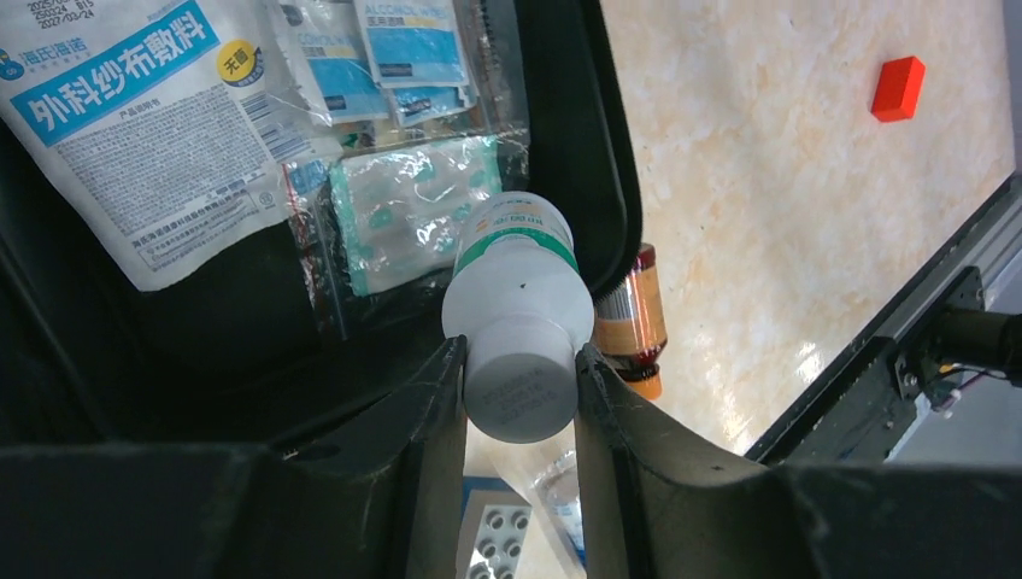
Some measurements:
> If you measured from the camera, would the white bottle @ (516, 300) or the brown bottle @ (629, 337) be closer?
the white bottle
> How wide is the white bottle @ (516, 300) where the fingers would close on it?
~43 mm
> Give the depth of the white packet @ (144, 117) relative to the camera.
~196 mm
